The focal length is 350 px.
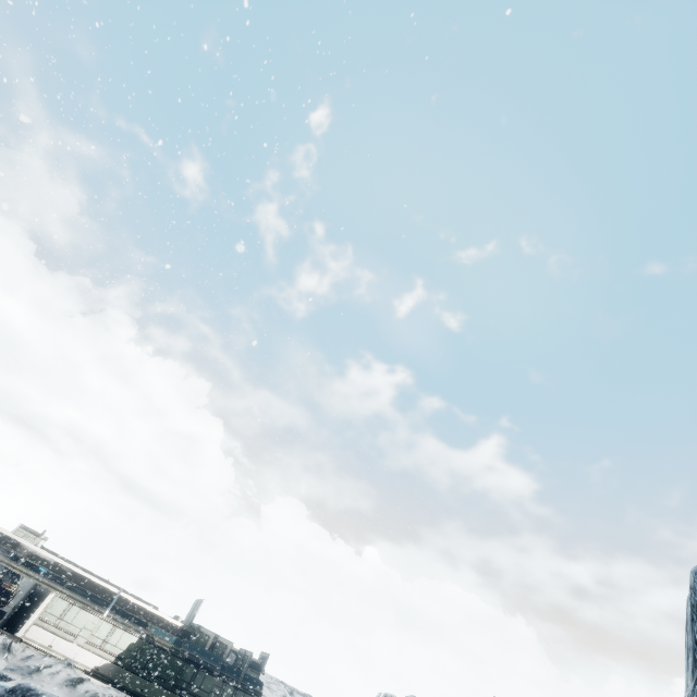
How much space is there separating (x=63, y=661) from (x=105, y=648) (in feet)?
10.6

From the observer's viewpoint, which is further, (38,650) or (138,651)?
(138,651)

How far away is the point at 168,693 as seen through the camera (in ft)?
85.0

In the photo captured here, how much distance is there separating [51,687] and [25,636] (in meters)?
5.90

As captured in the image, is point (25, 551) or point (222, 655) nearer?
point (25, 551)

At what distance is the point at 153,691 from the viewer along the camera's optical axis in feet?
83.9

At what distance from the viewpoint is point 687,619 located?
17406 mm

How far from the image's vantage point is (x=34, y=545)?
95.3 ft

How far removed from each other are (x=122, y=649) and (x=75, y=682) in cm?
484

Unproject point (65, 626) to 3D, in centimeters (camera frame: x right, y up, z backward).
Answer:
(-2027, -1996, -2500)

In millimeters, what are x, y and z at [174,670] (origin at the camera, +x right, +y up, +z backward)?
(-13302, -24644, -26688)

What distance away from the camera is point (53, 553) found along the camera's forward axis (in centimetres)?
3122

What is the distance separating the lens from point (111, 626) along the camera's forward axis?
85.8ft

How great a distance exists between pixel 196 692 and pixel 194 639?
3610mm

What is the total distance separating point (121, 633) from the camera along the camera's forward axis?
26234mm

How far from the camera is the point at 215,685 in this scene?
1078 inches

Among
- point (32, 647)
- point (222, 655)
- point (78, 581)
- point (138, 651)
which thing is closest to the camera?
point (32, 647)

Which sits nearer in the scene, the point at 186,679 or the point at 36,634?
the point at 36,634

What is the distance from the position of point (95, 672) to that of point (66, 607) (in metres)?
4.88

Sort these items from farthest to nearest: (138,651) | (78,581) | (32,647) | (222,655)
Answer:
1. (222,655)
2. (78,581)
3. (138,651)
4. (32,647)

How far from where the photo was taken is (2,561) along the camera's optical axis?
25328mm

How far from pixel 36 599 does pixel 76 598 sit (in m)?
2.44

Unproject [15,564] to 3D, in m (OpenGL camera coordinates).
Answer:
(-24.52, -15.93, -25.69)
